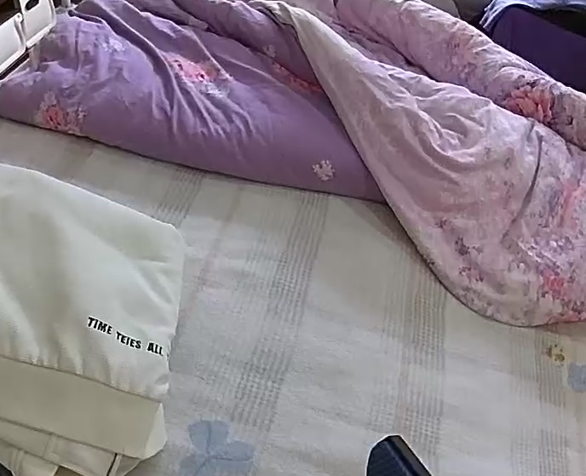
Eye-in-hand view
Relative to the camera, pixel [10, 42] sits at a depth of 1.810 meters.
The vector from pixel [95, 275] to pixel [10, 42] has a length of 1.809 meters.
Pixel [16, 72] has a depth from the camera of 0.995 meters.
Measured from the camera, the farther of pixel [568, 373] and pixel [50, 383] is pixel [568, 373].
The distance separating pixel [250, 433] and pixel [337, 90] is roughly 0.586 meters.
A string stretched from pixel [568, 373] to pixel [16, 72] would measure 1.204 meters.
